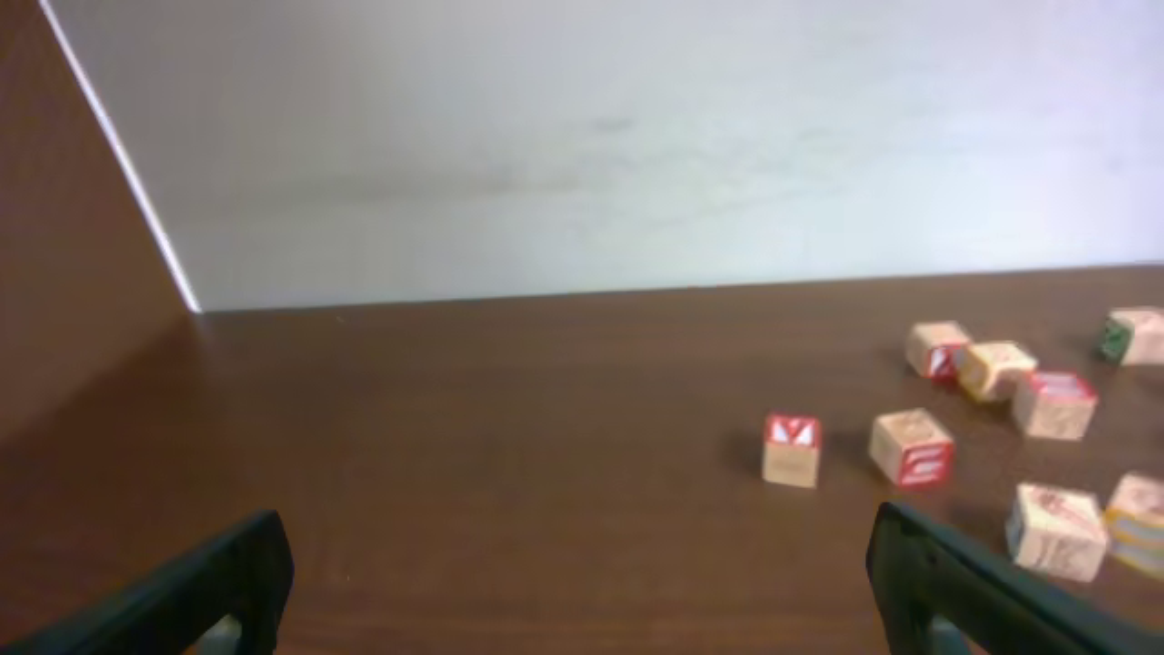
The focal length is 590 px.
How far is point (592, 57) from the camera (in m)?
0.534
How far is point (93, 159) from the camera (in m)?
0.586
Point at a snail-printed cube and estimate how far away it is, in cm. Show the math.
Location: (1057, 401)
Opposite edges: (1051, 438), (1058, 373)
Apparent size = √((1058 − 1051)² + (438 − 373)²) = 65 px
True size ≈ 4.1 cm
Depth = focal length × true size ÷ apparent size = 590 × 4.1 ÷ 65 = 37.2 cm
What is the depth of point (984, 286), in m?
0.562
